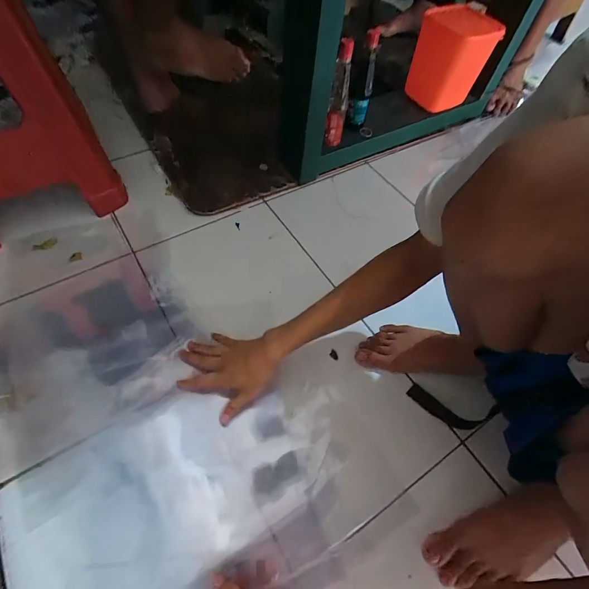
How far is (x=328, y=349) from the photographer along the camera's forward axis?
587 mm

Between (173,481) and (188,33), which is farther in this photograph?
(188,33)

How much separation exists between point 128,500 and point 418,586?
386 mm

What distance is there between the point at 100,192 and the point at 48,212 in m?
0.101

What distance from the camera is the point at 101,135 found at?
1.024 m

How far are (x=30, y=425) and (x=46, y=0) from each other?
4.494 ft

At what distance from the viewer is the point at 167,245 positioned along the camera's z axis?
68.6 cm

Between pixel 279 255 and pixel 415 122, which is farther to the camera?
pixel 415 122

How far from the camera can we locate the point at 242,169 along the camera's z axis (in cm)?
80.5

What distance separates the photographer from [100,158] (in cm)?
68.7

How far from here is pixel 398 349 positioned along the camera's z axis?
553 mm

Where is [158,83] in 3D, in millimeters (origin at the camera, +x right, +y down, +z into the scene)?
(-300, -465, 756)

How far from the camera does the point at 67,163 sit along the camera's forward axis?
62.1cm

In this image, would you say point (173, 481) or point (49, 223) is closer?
point (173, 481)

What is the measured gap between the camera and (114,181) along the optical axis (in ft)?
2.310

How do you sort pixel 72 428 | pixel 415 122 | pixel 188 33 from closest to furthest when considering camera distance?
pixel 72 428 < pixel 188 33 < pixel 415 122

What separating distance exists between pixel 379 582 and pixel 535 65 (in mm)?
1534

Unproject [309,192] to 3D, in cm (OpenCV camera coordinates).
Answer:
(3.5, -24.1, 81.1)

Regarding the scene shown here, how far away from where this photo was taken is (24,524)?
16.98 inches

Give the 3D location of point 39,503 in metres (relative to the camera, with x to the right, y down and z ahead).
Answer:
(-0.331, 0.271, 0.444)

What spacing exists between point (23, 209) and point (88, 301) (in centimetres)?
21.9

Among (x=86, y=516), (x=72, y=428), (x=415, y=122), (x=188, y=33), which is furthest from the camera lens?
(x=415, y=122)

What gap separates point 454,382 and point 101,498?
1.818ft
